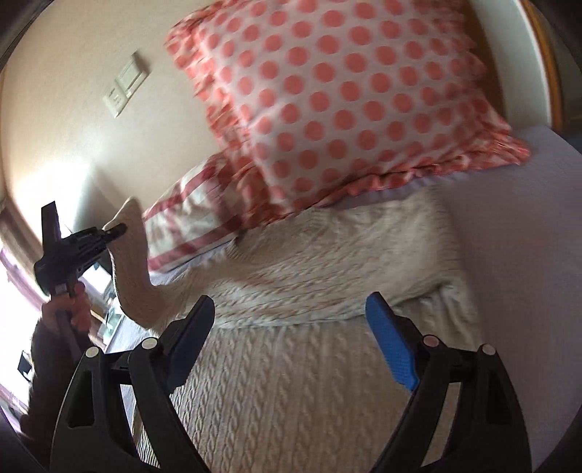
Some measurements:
> Which is further off, pixel <196, 177> or pixel <119, 148>?
Pixel <119, 148>.
> If I'm looking through this camera, how far away is pixel <274, 402>?
172mm.
> what depth is pixel <242, 98> at
285mm.
> What's the depth of pixel <254, 122> in this frame?
305mm.
> Which is the far one, pixel <152, 228> or pixel <175, 95>?
Pixel <152, 228>.
> I want to know how far pixel <119, 148> is from pixel <152, 228>.
306mm.
> Between pixel <274, 402> and pixel <175, 95>, how far is it?
570mm.
> Estimate how far pixel <196, 177> lies from pixel <254, 122> in the physical scene.
177mm.
